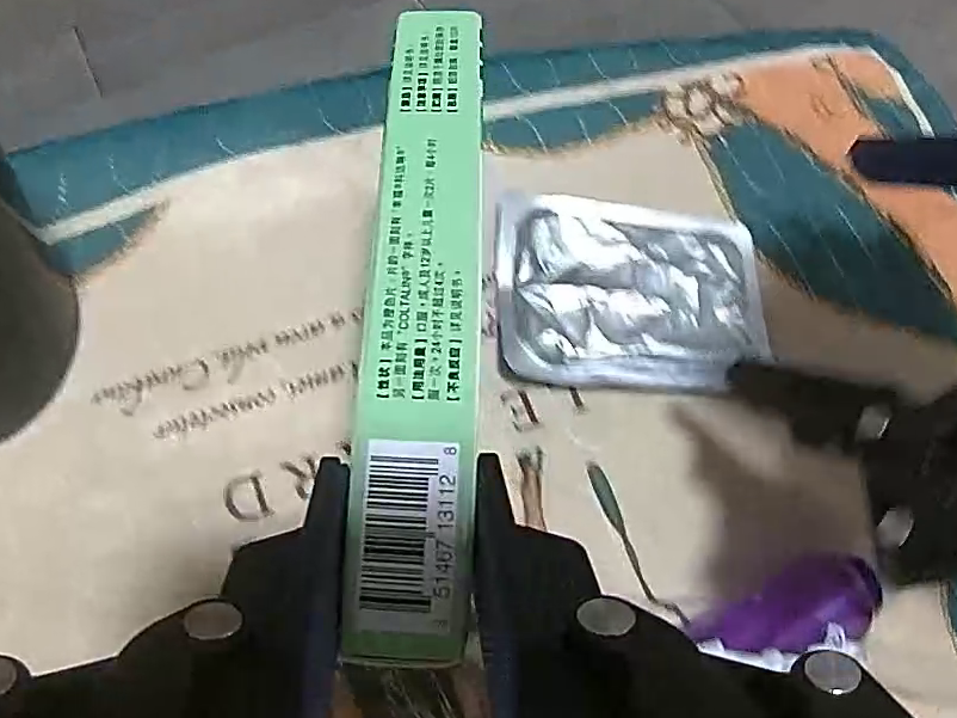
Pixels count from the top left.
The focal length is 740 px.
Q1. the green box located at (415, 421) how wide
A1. Looks like 1.8 cm.

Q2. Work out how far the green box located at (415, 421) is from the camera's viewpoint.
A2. I'd say 11.1 cm.

